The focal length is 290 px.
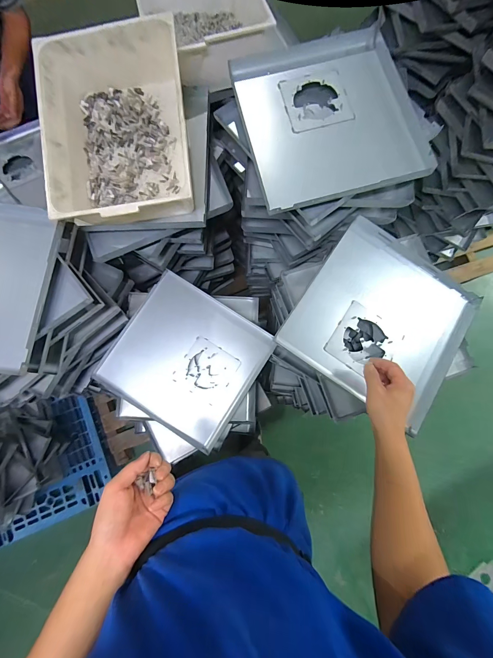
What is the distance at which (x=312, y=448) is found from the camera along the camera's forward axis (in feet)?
4.228

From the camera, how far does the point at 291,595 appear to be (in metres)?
0.268

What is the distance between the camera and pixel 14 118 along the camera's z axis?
842 millimetres

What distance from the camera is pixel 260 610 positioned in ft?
0.798

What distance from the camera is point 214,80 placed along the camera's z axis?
63.1 centimetres

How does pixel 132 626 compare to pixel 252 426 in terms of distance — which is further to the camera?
pixel 252 426

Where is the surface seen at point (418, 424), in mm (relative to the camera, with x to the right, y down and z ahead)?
(328, 183, 548)

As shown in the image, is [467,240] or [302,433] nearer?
[467,240]

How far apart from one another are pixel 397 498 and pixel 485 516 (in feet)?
4.288

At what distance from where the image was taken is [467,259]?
1265 millimetres

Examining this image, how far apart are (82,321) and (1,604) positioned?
1490 millimetres

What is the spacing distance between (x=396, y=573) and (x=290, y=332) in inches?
15.06

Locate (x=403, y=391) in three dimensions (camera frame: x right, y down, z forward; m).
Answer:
(0.248, 0.099, 0.453)

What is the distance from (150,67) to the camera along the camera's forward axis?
601 millimetres

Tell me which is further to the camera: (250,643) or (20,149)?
(20,149)

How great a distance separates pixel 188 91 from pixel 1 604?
2.000m

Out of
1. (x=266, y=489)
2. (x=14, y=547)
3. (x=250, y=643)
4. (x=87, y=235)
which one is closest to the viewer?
(x=250, y=643)

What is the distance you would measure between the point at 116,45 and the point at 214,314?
0.576 metres

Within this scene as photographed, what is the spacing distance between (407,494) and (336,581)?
1.087 meters

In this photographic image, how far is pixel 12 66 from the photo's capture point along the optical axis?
79.3 cm

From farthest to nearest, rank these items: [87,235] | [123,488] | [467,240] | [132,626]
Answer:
1. [467,240]
2. [87,235]
3. [123,488]
4. [132,626]

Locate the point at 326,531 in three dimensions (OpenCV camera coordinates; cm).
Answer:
(33.6, 85.6, 120.9)

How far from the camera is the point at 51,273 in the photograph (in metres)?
0.555
